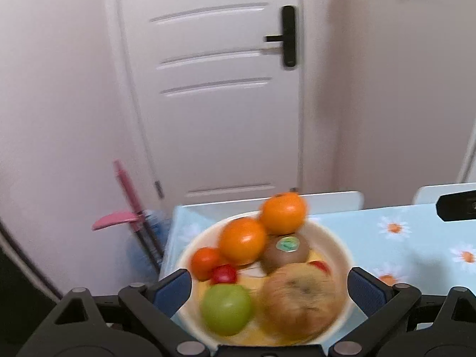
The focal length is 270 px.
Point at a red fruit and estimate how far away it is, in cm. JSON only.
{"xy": [224, 274], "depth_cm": 28.7}
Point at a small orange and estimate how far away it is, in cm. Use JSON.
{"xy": [283, 213], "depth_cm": 30.5}
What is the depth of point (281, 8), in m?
0.857
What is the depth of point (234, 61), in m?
0.995
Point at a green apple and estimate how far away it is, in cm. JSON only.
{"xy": [226, 306], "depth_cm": 23.0}
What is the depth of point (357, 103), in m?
0.981
